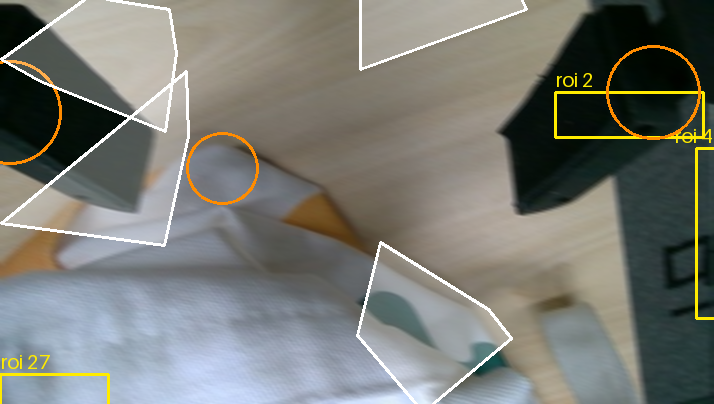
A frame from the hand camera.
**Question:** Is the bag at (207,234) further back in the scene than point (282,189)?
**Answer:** No

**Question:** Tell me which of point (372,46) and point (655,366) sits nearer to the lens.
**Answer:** Point (372,46)

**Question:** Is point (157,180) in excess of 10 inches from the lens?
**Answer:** No

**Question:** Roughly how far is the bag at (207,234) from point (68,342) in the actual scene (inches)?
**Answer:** 1.8 inches

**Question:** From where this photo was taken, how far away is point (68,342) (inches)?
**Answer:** 3.5 inches

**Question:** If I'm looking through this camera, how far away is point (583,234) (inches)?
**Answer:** 7.2 inches

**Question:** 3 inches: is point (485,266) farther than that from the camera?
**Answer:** Yes

